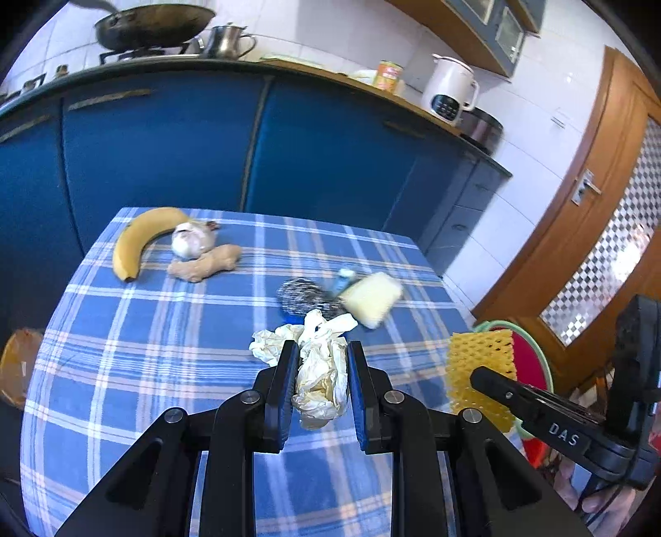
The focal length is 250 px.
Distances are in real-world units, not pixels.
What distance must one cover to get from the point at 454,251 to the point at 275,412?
1.448 metres

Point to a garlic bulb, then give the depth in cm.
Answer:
(192, 244), 26.7 cm

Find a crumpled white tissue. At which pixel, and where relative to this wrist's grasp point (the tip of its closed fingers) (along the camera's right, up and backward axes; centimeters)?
[320, 382], offset (-0.2, -1.0, 2.3)

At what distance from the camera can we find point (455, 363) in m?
0.186

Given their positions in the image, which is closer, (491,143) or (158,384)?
(158,384)

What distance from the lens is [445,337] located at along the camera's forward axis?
1.023 feet

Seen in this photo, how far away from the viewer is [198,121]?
333 mm

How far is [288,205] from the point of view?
1.870 feet

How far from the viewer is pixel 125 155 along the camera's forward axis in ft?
0.968

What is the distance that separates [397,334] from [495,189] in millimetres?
1239

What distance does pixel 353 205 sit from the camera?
67.5 centimetres

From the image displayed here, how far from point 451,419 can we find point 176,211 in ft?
1.208

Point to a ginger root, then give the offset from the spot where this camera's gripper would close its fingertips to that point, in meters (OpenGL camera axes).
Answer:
(205, 262), offset (-0.133, 0.057, -0.132)

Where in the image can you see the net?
(480, 350)

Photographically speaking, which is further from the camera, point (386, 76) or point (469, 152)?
point (469, 152)

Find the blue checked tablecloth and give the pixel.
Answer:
[165, 331]

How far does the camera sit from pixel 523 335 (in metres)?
0.413

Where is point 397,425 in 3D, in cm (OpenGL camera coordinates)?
(2.2, -4.2, -6.5)

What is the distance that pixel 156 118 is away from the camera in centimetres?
28.6

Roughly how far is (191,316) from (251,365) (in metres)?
0.080

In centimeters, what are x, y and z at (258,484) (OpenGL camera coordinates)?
(-4.9, -14.9, -14.0)

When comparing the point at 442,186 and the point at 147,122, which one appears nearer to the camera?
the point at 147,122
